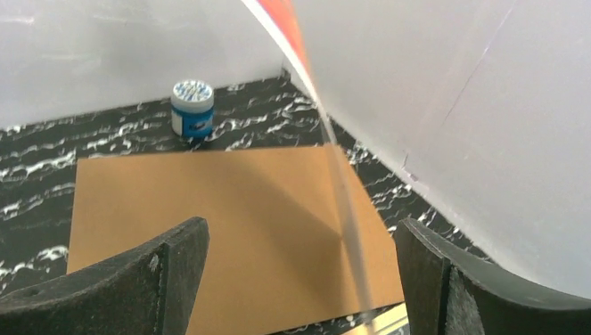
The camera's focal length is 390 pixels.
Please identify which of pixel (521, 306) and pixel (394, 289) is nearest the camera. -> Pixel (521, 306)
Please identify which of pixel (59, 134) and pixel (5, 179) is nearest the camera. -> Pixel (5, 179)
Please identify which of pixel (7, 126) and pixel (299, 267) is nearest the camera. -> Pixel (299, 267)
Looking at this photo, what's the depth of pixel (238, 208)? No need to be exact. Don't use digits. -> Fifty-four centimetres
